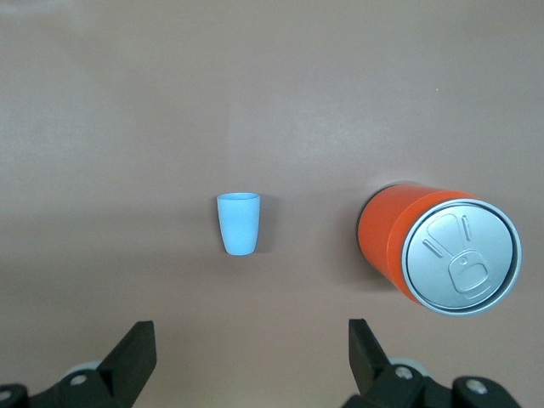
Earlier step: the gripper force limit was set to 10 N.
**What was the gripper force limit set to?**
10 N

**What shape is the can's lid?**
Round

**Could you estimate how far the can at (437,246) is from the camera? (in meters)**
~0.449 m

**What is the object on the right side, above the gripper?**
An orange can

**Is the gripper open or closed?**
The gripper is open, with its two fingers apart.

